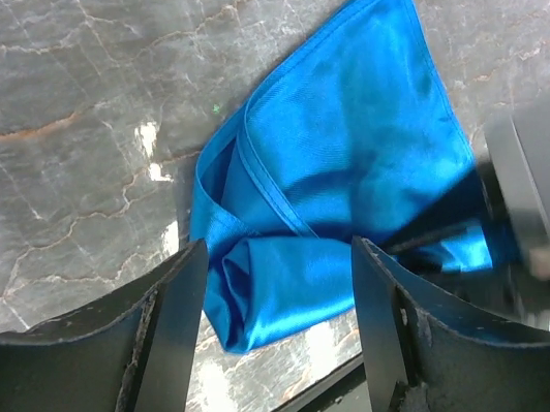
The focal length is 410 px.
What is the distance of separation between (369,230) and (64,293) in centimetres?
16.6

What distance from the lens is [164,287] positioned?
9.8 centimetres

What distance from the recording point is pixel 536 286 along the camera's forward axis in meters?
0.15

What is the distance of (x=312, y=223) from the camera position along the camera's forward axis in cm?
22.8

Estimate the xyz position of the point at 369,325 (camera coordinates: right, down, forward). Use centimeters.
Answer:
(2.7, 3.5, 11.7)

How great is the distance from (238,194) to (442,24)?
19.6cm

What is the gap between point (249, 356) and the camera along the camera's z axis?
0.23 m

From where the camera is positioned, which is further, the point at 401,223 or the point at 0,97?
the point at 401,223

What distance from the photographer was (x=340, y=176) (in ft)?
0.78

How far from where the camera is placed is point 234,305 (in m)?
0.18

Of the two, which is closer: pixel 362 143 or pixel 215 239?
pixel 215 239

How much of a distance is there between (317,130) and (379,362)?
0.478 ft

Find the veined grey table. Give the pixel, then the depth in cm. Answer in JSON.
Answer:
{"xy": [71, 73], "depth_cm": 15.4}

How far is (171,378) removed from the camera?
3.97 inches

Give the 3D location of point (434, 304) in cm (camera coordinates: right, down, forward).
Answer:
(3.4, 2.1, 8.6)

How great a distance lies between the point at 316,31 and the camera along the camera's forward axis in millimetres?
214

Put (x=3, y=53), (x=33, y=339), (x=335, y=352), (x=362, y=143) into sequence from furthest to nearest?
(x=335, y=352), (x=362, y=143), (x=3, y=53), (x=33, y=339)

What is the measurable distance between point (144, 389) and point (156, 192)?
112 millimetres
